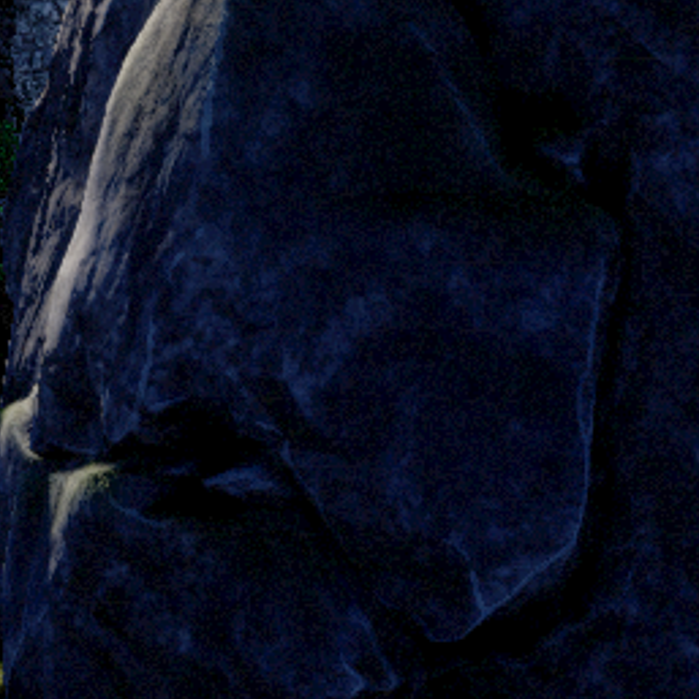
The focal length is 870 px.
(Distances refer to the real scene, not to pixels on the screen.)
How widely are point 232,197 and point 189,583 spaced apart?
2447 mm

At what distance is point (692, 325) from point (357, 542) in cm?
259

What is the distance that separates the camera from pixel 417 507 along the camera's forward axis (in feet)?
17.5

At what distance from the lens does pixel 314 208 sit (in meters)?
5.73

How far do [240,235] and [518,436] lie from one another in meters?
2.12

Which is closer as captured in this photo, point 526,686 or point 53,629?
point 526,686

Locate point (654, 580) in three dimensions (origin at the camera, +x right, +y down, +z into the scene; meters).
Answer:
(2.02, 1.54, 5.41)

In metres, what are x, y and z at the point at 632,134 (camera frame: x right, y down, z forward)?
(1.90, -1.42, 5.74)

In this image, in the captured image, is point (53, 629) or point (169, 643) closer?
point (169, 643)

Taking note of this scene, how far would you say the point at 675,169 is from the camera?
557 cm

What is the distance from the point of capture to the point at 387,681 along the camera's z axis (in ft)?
17.9

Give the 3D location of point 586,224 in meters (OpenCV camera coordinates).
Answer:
(1.54, -0.80, 5.57)

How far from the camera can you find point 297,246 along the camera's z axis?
18.7 ft

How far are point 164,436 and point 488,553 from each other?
7.26 feet

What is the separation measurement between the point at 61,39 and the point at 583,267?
20.8 feet

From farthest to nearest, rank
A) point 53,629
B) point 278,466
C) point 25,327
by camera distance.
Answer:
point 25,327, point 53,629, point 278,466

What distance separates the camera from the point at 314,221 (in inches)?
225

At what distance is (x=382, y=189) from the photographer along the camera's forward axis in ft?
18.8

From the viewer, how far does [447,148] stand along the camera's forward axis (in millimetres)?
5735

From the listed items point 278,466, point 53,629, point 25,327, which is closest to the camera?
point 278,466

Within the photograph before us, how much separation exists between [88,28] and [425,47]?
13.4 feet

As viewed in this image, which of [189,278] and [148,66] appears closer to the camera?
[189,278]

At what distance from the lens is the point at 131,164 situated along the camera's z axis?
6.49 m
